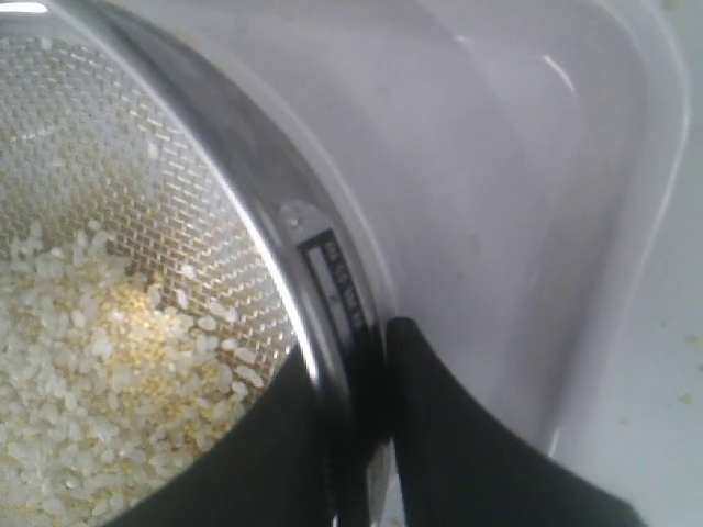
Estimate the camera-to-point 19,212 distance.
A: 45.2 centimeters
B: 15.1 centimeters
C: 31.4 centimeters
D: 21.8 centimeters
B: 15.1 centimeters
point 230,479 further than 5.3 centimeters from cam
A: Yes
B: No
A: Yes
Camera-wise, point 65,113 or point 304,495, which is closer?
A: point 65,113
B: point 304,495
B: point 304,495
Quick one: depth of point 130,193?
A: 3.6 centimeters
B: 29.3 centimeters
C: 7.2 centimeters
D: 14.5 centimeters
D: 14.5 centimeters
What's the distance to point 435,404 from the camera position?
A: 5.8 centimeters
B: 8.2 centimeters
B: 8.2 centimeters
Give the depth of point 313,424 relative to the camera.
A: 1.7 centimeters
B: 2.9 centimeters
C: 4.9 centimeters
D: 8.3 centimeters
D: 8.3 centimeters
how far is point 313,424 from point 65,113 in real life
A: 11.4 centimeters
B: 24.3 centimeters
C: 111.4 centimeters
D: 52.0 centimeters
A: 11.4 centimeters
